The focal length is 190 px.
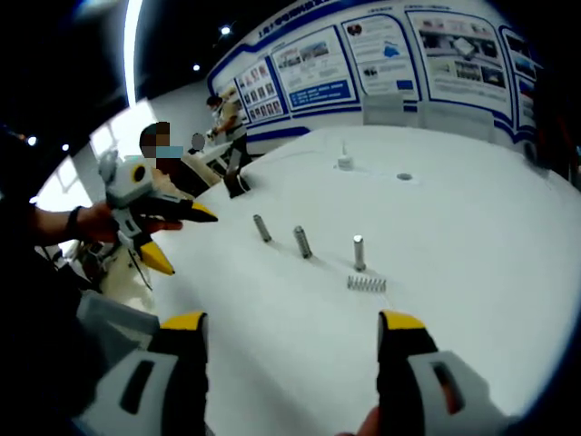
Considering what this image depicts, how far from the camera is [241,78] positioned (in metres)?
2.614

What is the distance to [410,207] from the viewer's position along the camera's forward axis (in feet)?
1.030

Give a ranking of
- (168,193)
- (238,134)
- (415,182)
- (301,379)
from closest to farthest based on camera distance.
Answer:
(301,379)
(168,193)
(415,182)
(238,134)

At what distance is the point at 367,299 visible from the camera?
21.2 cm

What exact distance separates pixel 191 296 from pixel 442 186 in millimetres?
569

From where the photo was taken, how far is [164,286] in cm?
33.6

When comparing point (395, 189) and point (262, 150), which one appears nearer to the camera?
point (395, 189)

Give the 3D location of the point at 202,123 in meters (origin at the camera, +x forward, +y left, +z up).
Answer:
(3.605, 2.104, 2.360)

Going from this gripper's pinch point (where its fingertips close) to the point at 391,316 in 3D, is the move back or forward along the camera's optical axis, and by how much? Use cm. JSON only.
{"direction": "back", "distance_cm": 3.2}

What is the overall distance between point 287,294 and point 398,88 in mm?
2146

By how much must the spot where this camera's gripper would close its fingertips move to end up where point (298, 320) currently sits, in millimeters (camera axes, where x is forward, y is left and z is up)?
(93, -2, -58)

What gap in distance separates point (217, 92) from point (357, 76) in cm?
327.1

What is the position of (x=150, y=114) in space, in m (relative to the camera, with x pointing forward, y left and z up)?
(2.693, 3.069, 2.354)

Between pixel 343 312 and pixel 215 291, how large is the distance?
21.2 centimetres

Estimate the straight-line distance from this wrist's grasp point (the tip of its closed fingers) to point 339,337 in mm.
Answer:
101

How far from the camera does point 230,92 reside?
3034 mm

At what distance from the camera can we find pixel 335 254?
0.942 ft

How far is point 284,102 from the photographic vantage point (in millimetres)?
2494

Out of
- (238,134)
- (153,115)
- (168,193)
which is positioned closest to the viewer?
(168,193)

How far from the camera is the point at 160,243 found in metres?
0.509

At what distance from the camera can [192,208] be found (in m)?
0.261

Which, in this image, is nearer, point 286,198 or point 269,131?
point 286,198

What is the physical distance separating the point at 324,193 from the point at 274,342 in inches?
13.35

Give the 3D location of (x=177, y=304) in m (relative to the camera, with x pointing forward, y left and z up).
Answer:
(0.286, 0.217, -0.149)

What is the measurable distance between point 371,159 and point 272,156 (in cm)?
47.4

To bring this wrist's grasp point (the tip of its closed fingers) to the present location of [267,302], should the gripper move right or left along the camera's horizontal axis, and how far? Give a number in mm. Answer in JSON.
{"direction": "left", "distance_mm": 41}

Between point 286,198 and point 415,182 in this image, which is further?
point 286,198
